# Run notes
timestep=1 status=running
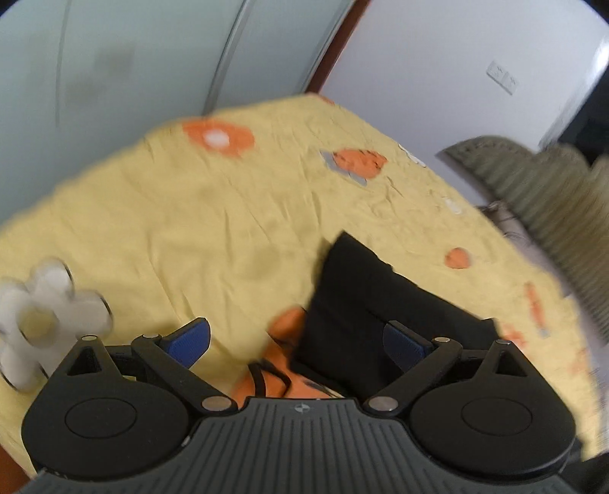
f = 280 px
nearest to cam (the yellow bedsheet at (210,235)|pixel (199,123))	The yellow bedsheet at (210,235).
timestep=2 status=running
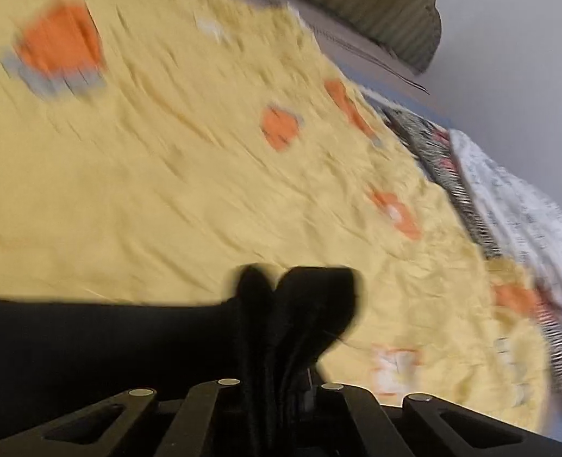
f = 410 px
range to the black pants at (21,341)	6 inches.
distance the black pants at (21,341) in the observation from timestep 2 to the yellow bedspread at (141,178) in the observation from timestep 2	6 inches.
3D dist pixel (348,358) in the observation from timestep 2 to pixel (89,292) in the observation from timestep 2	8 inches.
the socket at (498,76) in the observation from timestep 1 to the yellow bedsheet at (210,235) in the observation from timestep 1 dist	59 inches.
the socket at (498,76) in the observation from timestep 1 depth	36 inches.
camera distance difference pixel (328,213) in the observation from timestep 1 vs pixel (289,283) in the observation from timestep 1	4 inches.
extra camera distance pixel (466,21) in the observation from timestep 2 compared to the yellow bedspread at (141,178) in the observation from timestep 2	57 inches.
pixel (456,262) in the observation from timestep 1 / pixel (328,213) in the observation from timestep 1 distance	11 inches.
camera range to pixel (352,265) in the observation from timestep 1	12 inches.
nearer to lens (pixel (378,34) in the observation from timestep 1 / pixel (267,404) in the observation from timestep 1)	Pixel (267,404) in the observation from timestep 1.
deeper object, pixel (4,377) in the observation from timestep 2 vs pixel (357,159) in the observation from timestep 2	Pixel (357,159) in the observation from timestep 2.
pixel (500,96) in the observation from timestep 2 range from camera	64 inches.
